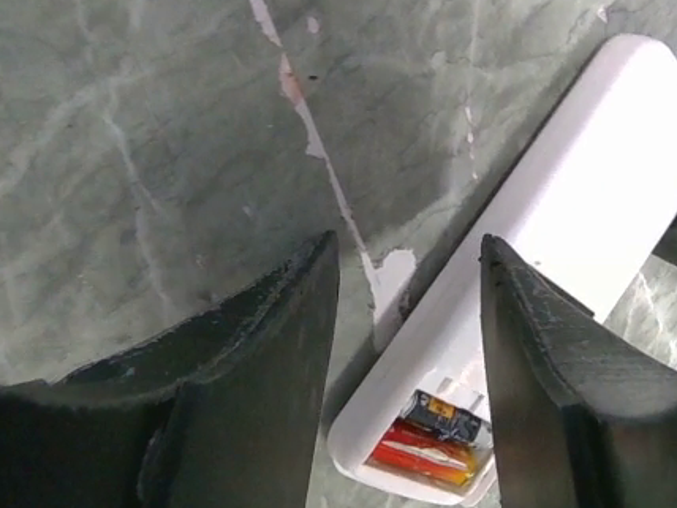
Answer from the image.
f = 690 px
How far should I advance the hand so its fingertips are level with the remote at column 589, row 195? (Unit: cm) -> About 2.2 centimetres.
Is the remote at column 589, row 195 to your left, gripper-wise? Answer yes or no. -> no
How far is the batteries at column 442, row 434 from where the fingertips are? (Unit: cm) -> Something like 5.9 centimetres.
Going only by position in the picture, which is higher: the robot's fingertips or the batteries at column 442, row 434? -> The robot's fingertips are higher in the picture.
